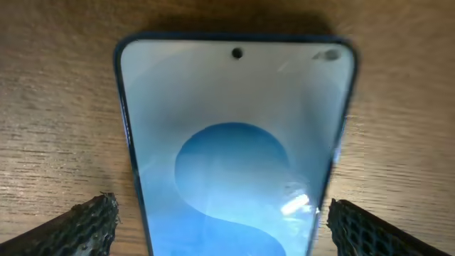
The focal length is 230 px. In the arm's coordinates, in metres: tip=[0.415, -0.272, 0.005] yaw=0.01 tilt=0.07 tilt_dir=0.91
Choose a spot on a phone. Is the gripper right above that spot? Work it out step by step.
Phone: pixel (234, 99)
Spot straight below the gripper: (225, 205)
Gap right in the image: about 0.002 m
Gap up in the image: about 0.046 m
Image right, in the arm's axes = (cos(yaw), sin(yaw)) = (cos(0.01), sin(0.01)) = (1.000, 0.010)
Image up, in the arm's axes = (-sin(yaw), cos(yaw)) = (-0.010, 1.000)
Move = gap right * image right + gap up * image up = 0.002 * (1.000, 0.010) + 0.046 * (-0.010, 1.000) = (0.002, 0.046) m
Target = tip + move = (0.415, -0.272) + (0.002, 0.046) = (0.417, -0.226) m
Length of the move = sqrt(0.002^2 + 0.046^2) = 0.046 m
Lined up (within 0.02 m)? 0.046 >= 0.02, so no
